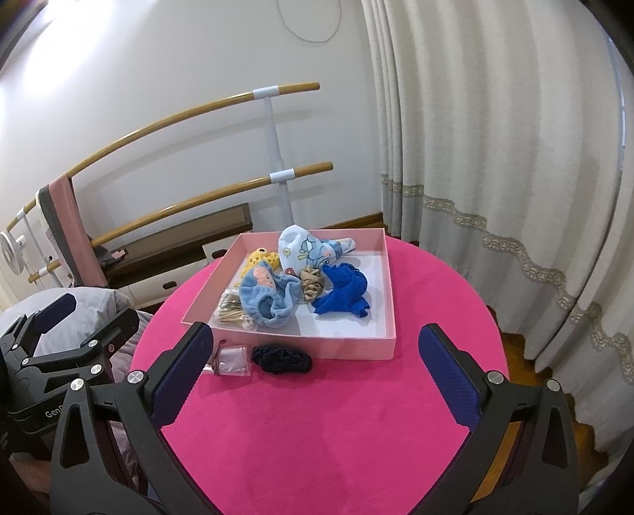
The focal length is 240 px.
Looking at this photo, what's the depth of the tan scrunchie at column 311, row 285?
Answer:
About 34.6 cm from the camera.
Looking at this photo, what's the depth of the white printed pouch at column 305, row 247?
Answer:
About 37.3 cm from the camera.
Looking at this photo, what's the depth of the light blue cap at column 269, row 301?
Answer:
About 33.0 cm from the camera.
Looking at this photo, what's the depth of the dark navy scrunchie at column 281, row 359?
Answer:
About 25.5 cm from the camera.
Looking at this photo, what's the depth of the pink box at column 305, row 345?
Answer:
About 26.5 cm from the camera.
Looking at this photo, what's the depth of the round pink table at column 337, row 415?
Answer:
About 21.6 cm from the camera.
